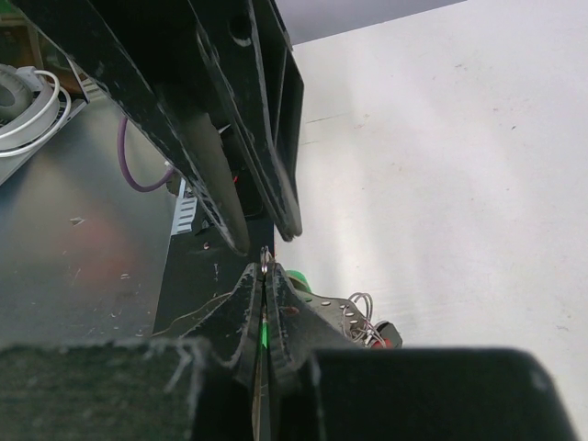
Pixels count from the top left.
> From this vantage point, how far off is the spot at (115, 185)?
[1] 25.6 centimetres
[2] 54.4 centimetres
[2] 54.4 centimetres
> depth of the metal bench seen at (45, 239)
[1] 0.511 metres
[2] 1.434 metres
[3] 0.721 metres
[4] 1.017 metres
[1] 0.511 metres
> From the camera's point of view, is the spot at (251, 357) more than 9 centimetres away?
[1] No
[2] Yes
[1] No
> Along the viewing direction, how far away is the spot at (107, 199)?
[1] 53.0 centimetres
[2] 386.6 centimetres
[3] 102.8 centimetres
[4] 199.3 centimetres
[1] 53.0 centimetres
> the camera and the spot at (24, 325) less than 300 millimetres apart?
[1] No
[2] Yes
[1] No
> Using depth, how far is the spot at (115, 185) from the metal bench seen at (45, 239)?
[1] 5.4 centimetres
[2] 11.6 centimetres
[2] 11.6 centimetres
